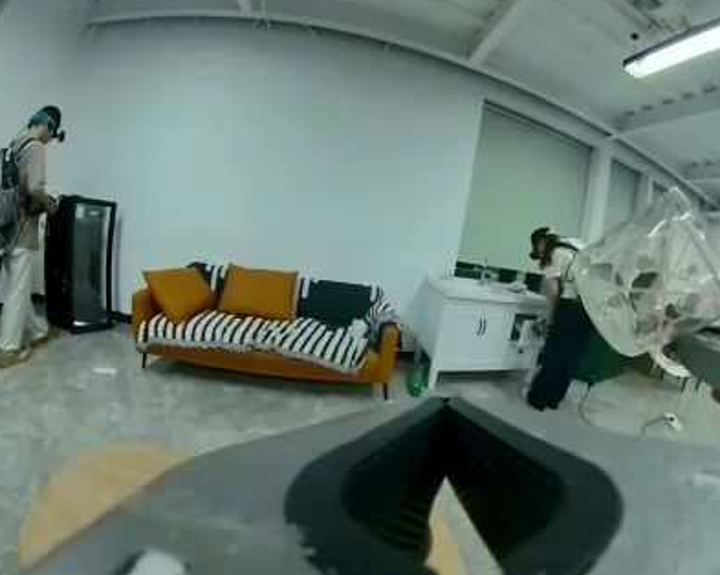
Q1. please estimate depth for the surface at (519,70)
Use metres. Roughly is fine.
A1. Roughly 1.68 metres from the viewpoint.

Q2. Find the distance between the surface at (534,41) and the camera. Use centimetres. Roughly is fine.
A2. About 134 centimetres.

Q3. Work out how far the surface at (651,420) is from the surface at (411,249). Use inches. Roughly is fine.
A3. approx 97 inches

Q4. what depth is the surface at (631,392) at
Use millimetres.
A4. It's roughly 1704 millimetres from the lens.

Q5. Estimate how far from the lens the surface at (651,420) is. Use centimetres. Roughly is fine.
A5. About 130 centimetres.

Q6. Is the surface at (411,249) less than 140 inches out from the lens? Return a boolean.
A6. true

